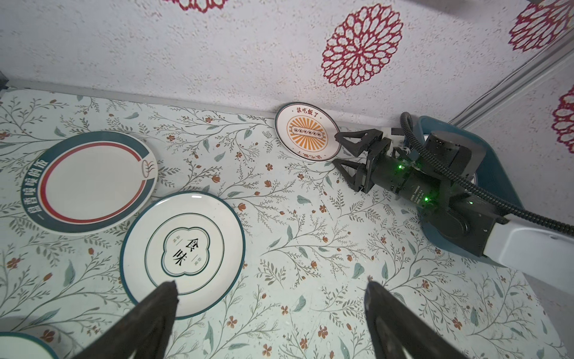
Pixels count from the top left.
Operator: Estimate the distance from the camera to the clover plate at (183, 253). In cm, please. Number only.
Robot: 31.9
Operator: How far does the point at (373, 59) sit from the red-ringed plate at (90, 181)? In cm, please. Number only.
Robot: 62.0
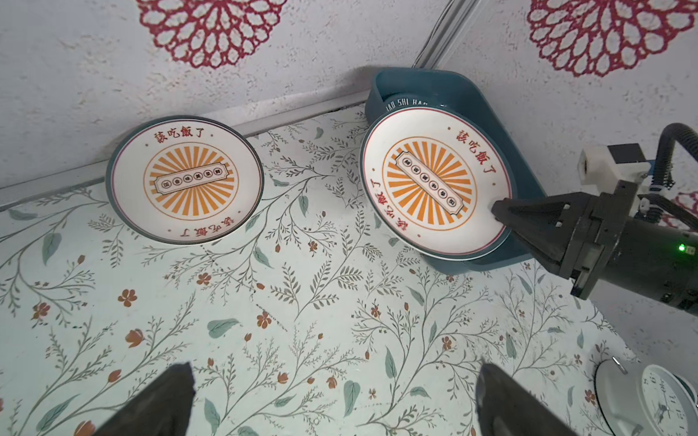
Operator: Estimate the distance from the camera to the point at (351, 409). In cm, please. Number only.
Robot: 33.9
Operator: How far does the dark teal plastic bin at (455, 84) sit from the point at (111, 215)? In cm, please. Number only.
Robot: 59.8
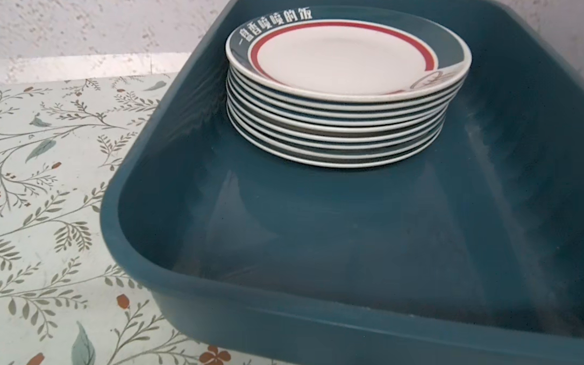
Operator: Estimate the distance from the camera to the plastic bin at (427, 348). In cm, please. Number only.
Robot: 11.7
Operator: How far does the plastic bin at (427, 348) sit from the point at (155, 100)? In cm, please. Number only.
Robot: 33.1
